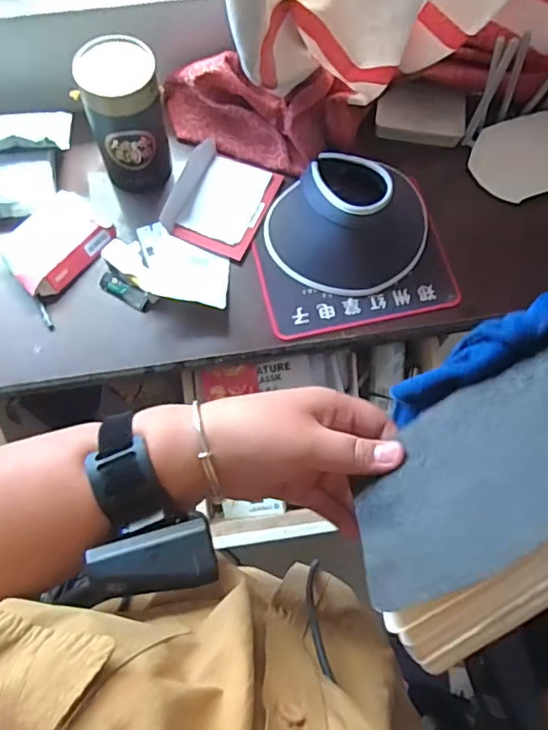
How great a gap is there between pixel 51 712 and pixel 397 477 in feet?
0.675

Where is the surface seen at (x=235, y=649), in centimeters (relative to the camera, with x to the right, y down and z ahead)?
(-1.7, 12.5, 25.0)

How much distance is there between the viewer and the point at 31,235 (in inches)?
33.80

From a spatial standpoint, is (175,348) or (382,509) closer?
(382,509)

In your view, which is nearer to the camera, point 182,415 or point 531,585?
point 531,585

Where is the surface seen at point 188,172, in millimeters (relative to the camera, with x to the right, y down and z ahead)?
(-132, -298, 881)

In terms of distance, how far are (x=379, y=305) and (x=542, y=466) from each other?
2.050 feet

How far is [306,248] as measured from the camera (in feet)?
2.854

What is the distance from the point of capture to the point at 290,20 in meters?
0.849

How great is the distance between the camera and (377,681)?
341mm

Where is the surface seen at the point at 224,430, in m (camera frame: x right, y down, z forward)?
(-0.029, 0.038, 0.327)

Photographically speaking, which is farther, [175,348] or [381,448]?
[175,348]

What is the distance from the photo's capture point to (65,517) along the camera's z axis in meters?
0.318

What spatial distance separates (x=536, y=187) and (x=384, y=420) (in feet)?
2.469

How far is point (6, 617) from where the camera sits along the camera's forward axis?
0.233m

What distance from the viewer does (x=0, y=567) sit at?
30.8 cm

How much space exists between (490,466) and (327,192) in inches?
24.19

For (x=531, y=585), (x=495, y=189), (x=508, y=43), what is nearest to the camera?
(x=531, y=585)

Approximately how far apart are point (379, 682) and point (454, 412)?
169 mm

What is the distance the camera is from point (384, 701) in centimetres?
32.8

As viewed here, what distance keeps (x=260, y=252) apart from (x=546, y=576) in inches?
28.19

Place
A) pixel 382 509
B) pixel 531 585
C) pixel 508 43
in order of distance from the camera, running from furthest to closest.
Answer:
1. pixel 508 43
2. pixel 382 509
3. pixel 531 585

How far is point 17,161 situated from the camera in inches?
34.80
